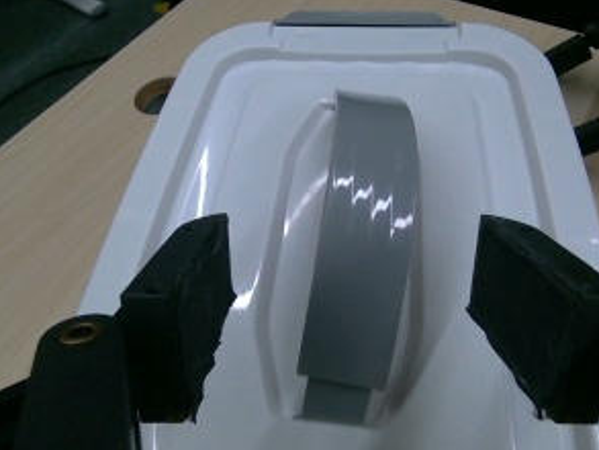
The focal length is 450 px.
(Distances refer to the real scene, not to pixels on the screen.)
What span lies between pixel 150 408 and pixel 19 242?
31.6 centimetres

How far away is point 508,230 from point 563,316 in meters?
0.03

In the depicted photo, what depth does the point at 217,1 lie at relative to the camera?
1.569 feet

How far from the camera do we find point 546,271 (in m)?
0.07

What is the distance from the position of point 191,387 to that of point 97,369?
0.81 inches

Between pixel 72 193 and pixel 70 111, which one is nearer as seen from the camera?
pixel 72 193

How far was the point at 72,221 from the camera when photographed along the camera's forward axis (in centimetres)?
34.0

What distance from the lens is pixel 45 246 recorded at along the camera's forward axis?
0.33 m

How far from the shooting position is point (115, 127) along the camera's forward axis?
0.39 meters

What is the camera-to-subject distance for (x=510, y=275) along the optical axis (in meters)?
0.09

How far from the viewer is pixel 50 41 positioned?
62.88 inches

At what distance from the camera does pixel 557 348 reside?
0.236 ft

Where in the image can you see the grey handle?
(364, 185)

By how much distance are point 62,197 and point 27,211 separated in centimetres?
2.7

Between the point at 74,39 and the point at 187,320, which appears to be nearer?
the point at 187,320

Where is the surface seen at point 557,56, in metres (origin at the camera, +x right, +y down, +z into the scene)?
(0.204, -0.134, 0.341)

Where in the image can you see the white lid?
(221,103)

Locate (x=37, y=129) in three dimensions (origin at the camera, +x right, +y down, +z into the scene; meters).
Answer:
(-0.231, -0.084, 0.399)

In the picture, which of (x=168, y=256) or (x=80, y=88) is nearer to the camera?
(x=168, y=256)
